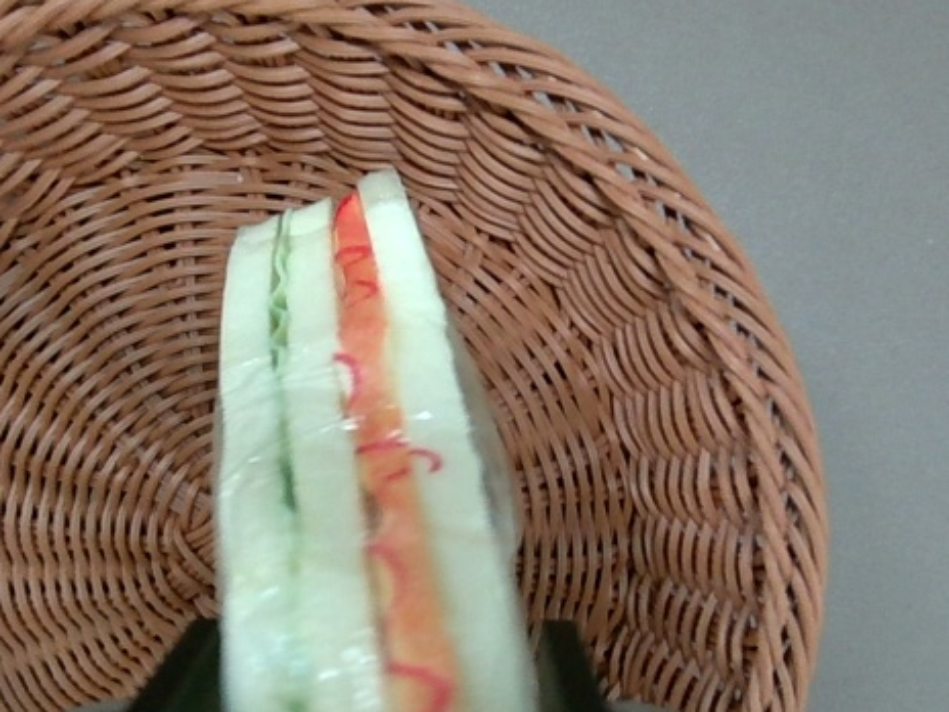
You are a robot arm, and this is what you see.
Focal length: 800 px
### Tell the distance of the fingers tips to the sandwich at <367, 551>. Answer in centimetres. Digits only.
4.0

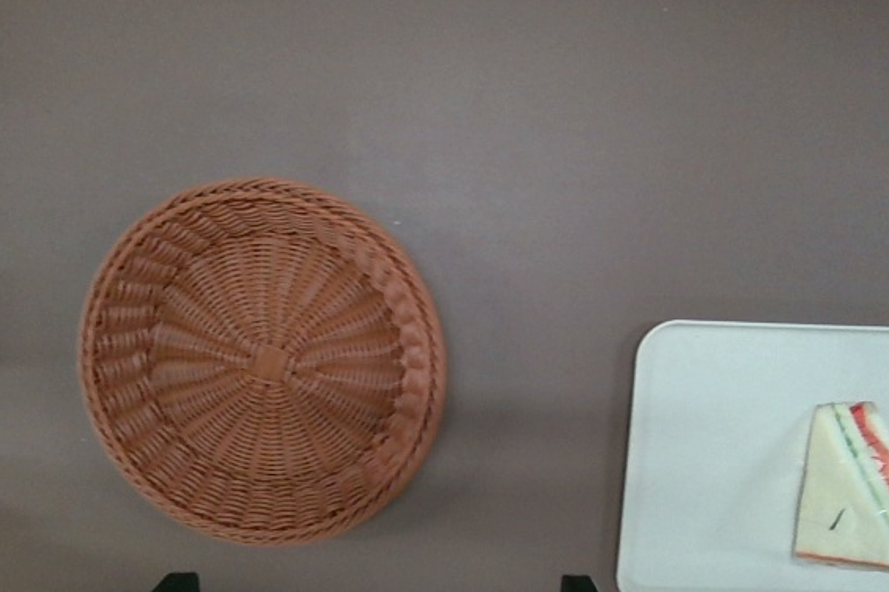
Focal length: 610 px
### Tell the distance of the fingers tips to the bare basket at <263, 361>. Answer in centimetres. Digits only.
38.5

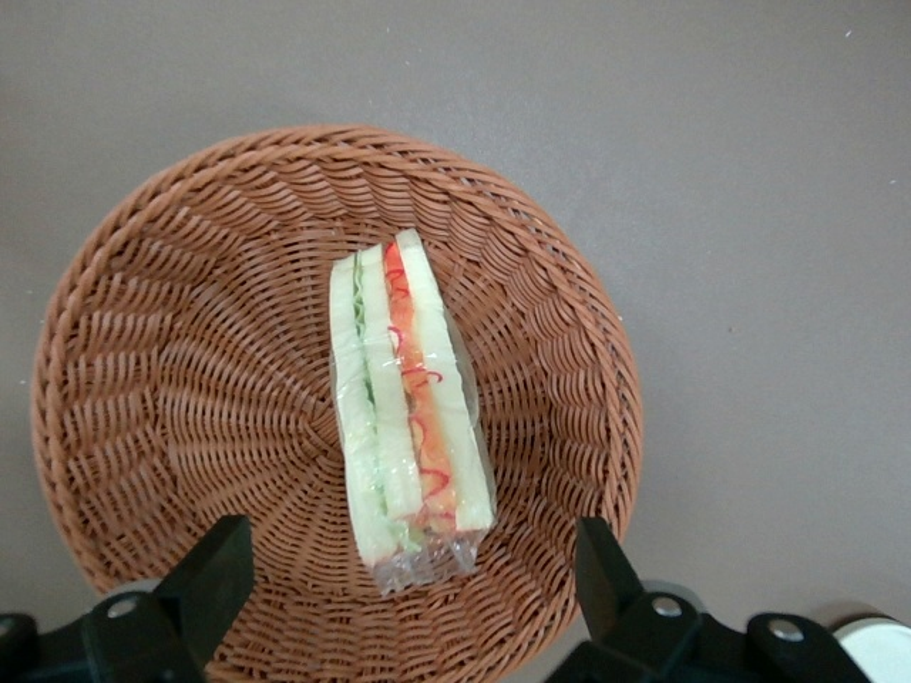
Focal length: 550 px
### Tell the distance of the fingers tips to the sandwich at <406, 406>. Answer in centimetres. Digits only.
5.4

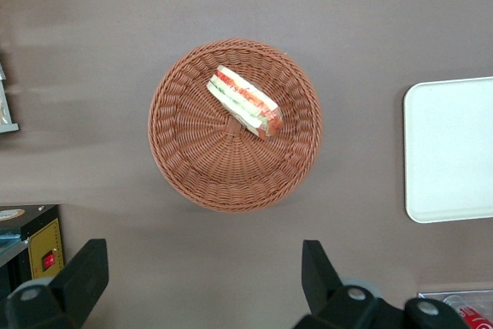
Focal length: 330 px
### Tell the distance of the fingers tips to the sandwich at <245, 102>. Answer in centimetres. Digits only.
35.4

